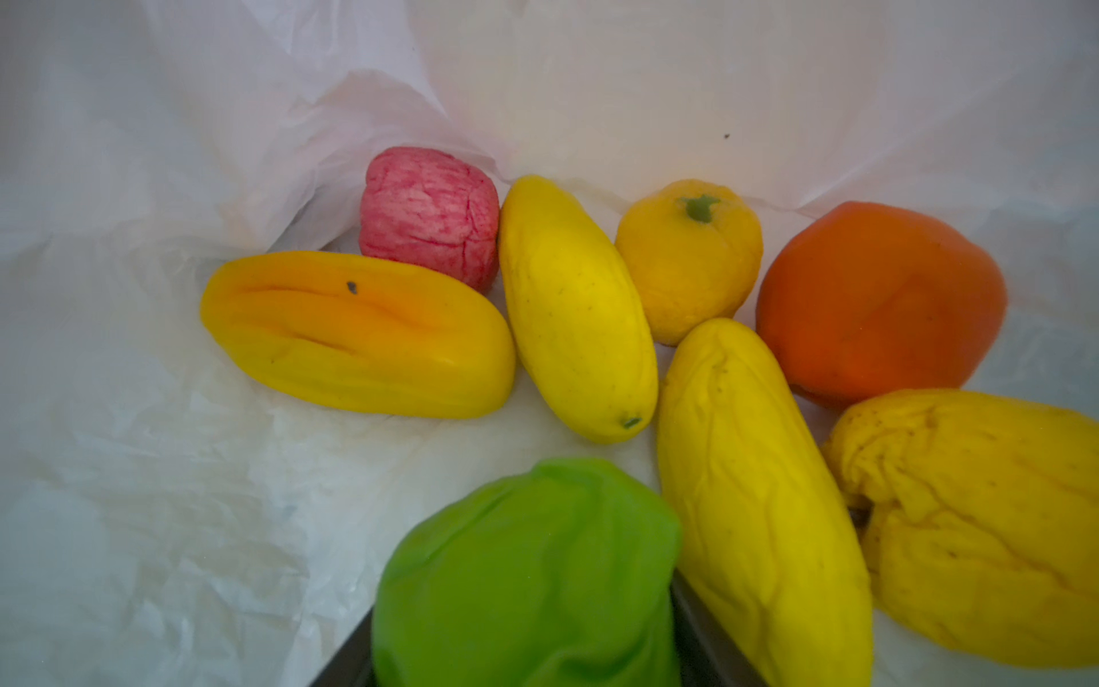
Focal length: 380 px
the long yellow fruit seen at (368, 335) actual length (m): 0.118
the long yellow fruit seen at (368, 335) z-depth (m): 0.138
